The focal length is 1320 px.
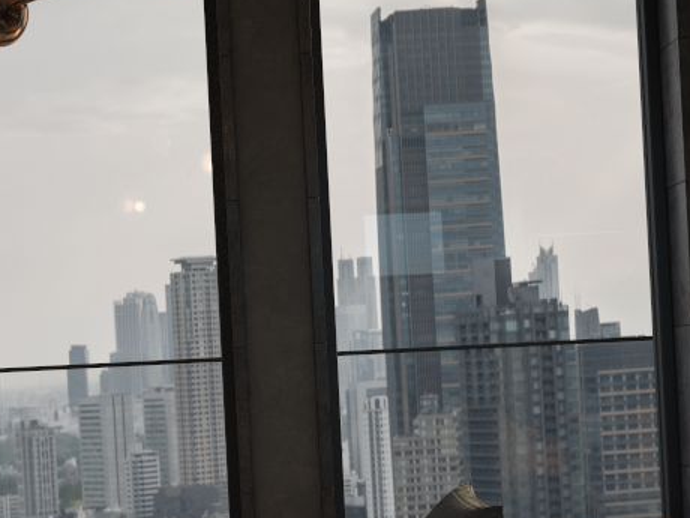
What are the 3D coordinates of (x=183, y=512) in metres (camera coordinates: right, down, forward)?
(-0.70, 1.09, 5.64)

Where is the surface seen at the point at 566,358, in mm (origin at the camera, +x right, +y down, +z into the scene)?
(967, 436, 5806)

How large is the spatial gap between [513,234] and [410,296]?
528 mm

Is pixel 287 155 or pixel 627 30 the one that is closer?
pixel 287 155

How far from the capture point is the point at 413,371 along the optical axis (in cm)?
576

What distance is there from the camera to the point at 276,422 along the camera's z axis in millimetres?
5431

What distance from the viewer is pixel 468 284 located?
5.81 meters

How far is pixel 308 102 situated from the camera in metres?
5.52

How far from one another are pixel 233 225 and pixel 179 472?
1.10m

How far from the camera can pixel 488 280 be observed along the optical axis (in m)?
5.81

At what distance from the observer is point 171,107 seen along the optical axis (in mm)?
5786

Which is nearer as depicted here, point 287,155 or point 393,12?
point 287,155

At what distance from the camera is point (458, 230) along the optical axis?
582 cm

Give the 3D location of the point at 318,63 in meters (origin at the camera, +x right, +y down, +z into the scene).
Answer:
(-0.11, -0.84, 5.80)

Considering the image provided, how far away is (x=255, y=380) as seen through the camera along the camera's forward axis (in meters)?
5.44

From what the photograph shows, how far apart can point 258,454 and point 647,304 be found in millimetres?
1838

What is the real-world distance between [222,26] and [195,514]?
206 centimetres

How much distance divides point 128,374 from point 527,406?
174 cm

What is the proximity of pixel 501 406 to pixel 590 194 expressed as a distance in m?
1.01

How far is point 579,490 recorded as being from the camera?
5.76m
